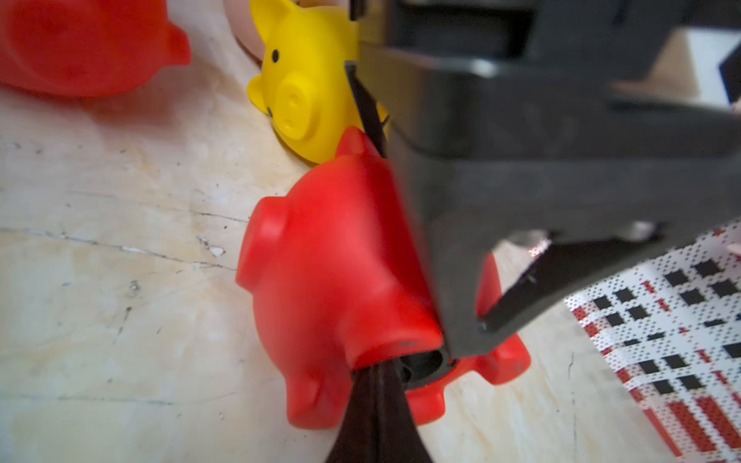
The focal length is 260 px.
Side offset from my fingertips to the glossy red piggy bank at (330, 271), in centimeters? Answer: Left: 1.4 cm
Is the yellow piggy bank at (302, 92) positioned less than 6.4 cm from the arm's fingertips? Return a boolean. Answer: False
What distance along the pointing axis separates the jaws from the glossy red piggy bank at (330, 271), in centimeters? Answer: 0.6 cm
